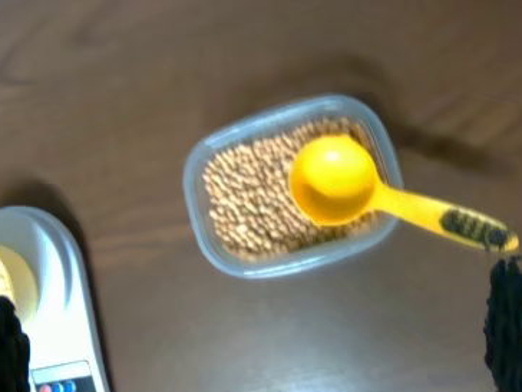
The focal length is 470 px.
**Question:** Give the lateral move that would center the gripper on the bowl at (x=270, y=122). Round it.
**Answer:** The lateral offset of the bowl at (x=270, y=122) from the gripper fingertips is 2 centimetres to the right.

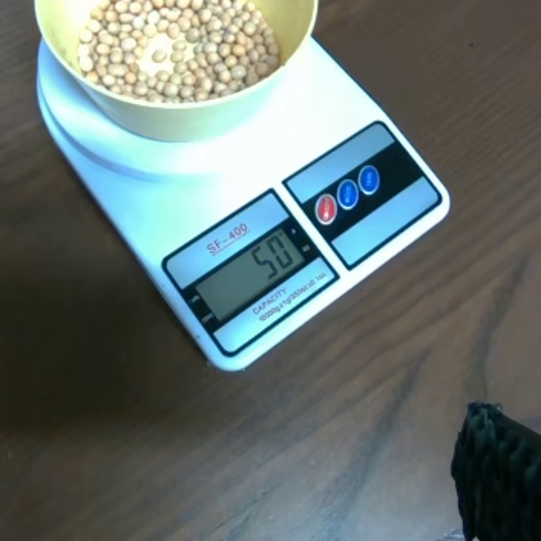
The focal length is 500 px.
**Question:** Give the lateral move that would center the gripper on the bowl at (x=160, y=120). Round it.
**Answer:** The lateral offset of the bowl at (x=160, y=120) from the gripper fingertips is 3 centimetres to the left.

